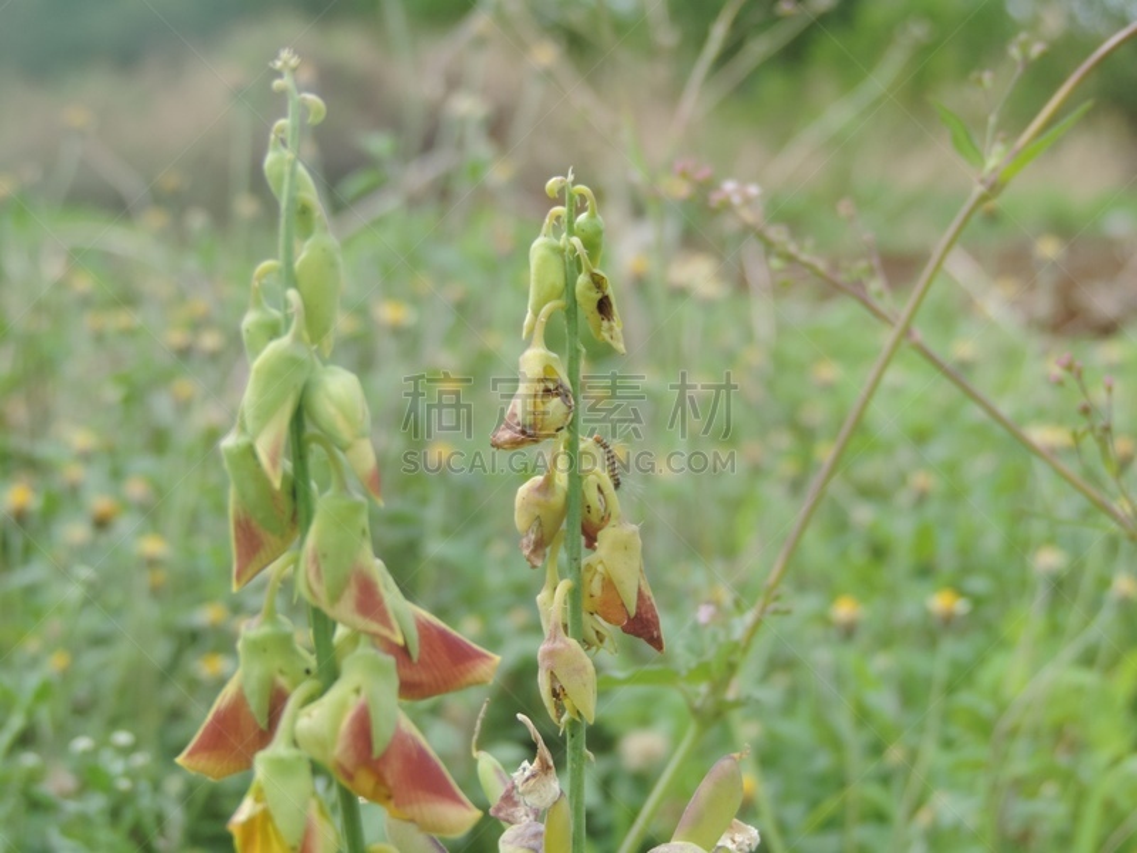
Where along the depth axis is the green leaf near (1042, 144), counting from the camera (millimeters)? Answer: 284 millimetres.
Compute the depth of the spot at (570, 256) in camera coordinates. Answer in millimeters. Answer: 199 millimetres.
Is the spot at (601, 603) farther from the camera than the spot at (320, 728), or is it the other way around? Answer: The spot at (601, 603).
